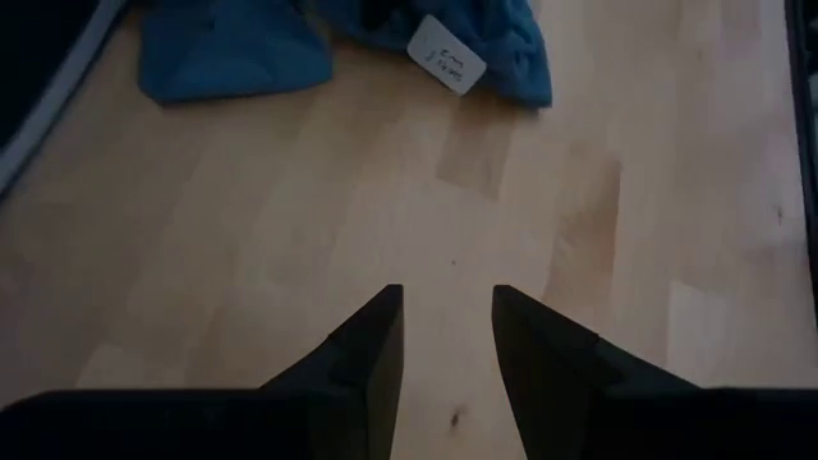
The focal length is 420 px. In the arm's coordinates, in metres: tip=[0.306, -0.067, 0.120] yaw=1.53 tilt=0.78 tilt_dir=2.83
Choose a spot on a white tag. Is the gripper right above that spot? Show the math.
White tag: pixel (446, 58)
Where the gripper would land: (374, 356)
Error right in the picture ≈ 0.035 m
Error up in the picture ≈ 0.181 m
Picture right, in the arm's axes = (cos(yaw), sin(yaw)) = (cos(1.53), sin(1.53)) = (0.041, 0.999)
Picture up, in the arm's axes = (-sin(yaw), cos(yaw)) = (-0.999, 0.041)
Move = error right × picture right + error up × picture up = 0.035 × (0.041, 0.999) + 0.181 × (-0.999, 0.041) = (-0.179, 0.042) m
New position = tip + move = (0.306, -0.067) + (-0.179, 0.042) = (0.127, -0.025) m
Length of the move = √((-0.179)² + 0.042²) = 0.184 m
Lined up (within 0.02 m)? 0.184 ≥ 0.02, so no
